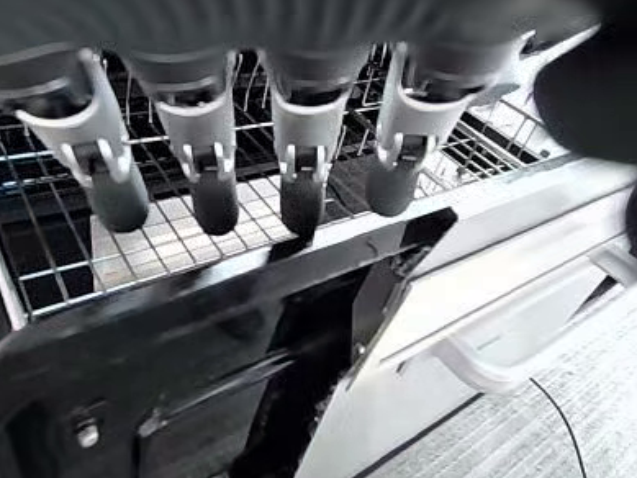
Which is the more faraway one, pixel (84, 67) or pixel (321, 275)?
pixel (321, 275)

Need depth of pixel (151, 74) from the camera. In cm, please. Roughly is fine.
11 centimeters

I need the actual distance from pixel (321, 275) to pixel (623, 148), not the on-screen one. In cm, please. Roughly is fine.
14 centimeters

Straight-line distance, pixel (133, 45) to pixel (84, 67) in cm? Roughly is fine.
3 centimeters

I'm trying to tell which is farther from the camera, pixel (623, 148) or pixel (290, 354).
pixel (290, 354)

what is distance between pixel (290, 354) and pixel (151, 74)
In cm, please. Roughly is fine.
16 centimeters

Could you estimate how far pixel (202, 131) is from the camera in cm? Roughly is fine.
13 centimeters

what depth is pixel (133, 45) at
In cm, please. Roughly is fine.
7 centimeters

